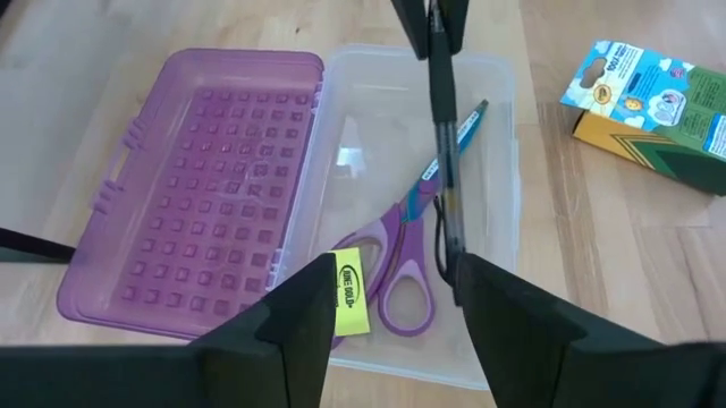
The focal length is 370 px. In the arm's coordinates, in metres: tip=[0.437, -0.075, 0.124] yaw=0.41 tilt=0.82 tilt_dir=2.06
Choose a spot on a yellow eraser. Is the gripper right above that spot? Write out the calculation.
Yellow eraser: at (352, 305)
Spot straight below the gripper: (399, 329)
Error right in the image ≈ -0.027 m
Error up in the image ≈ 0.012 m
Image right, in the arm's axes = (cos(yaw), sin(yaw)) = (cos(0.41), sin(0.41)) = (0.917, 0.399)
Image up, in the arm's axes = (-sin(yaw), cos(yaw)) = (-0.399, 0.917)
Move = error right × image right + error up × image up = -0.027 × (0.917, 0.399) + 0.012 × (-0.399, 0.917) = (-0.030, 0.000) m
Goal = tip + move = (0.437, -0.075) + (-0.030, 0.000) = (0.407, -0.075) m
Length of the move = √((-0.030)² + 0.000²) = 0.030 m
Lined up (within 0.02 m)? 0.030 ≥ 0.02, so no
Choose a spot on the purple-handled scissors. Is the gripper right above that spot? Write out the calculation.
Purple-handled scissors: at (394, 230)
Spot straight below the gripper: (399, 329)
Error right in the image ≈ -0.001 m
Error up in the image ≈ 0.059 m
Image right, in the arm's axes = (cos(yaw), sin(yaw)) = (cos(0.41), sin(0.41)) = (0.917, 0.399)
Image up, in the arm's axes = (-sin(yaw), cos(yaw)) = (-0.399, 0.917)
Move = error right × image right + error up × image up = -0.001 × (0.917, 0.399) + 0.059 × (-0.399, 0.917) = (-0.024, 0.054) m
Goal = tip + move = (0.437, -0.075) + (-0.024, 0.054) = (0.413, -0.021) m
Length of the move = √((-0.024)² + 0.054²) = 0.059 m
Lined up (within 0.02 m)? 0.059 ≥ 0.02, so no
